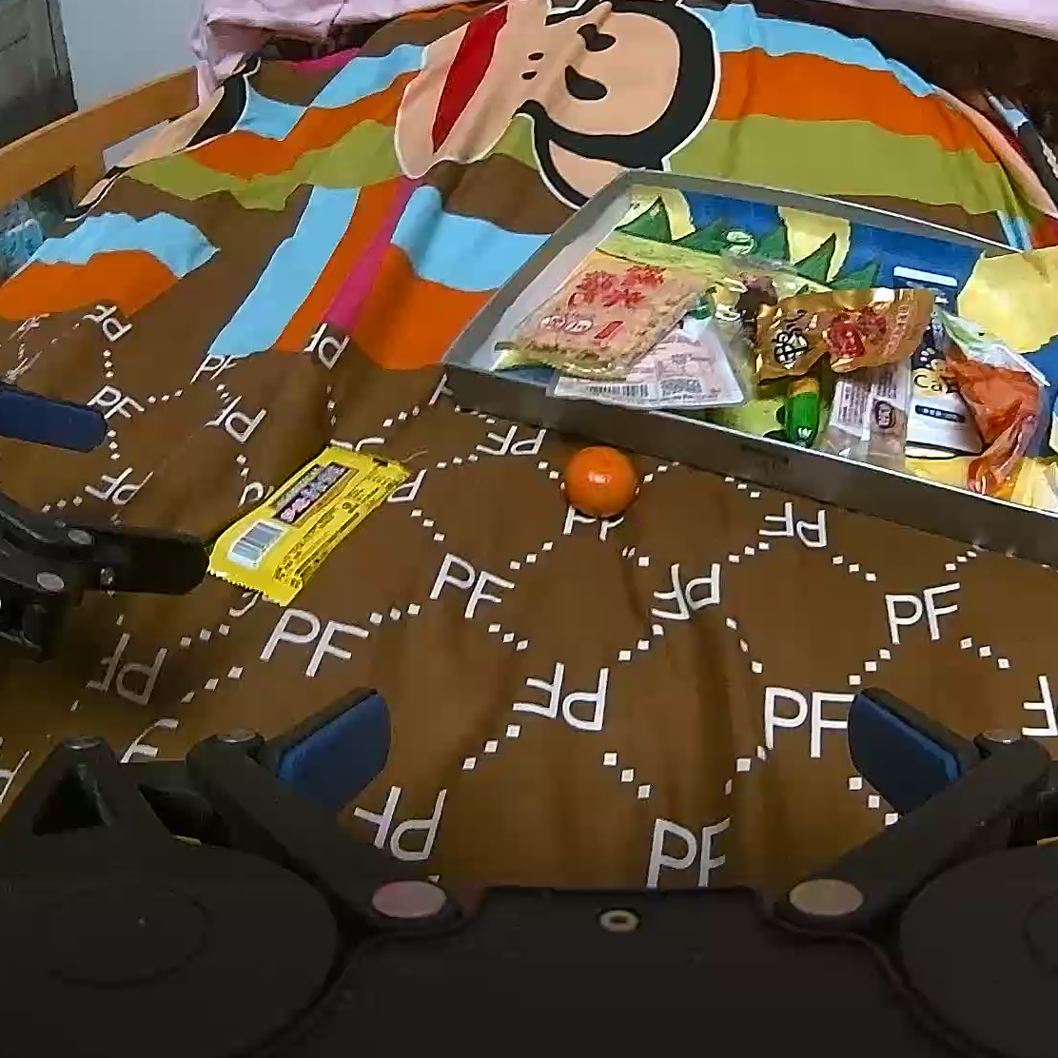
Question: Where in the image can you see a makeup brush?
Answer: Not in view.

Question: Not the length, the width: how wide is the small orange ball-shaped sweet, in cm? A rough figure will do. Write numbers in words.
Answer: Three centimetres.

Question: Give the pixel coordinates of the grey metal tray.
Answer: (688,429)

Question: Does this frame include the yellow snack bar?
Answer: Yes.

